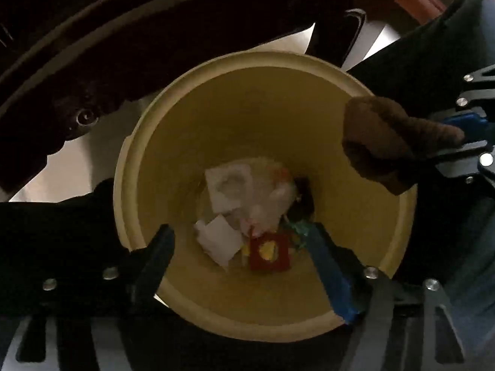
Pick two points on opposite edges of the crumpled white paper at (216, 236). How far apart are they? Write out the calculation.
True size ≈ 8.7 cm
Edges: (198, 220), (235, 254)
Size in pixels = √((235 − 198)² + (254 − 220)²) = 50 px
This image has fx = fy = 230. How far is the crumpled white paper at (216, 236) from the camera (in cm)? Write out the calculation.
Depth = focal length × true size / size in pixels = 230 × 8.7 / 50 = 40.0 cm
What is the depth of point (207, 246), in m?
0.38
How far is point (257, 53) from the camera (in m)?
0.23
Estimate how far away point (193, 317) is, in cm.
15.7
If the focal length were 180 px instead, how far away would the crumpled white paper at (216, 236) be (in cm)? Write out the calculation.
Depth = focal length × true size / size in pixels = 180 × 8.7 / 50 = 31.3 cm
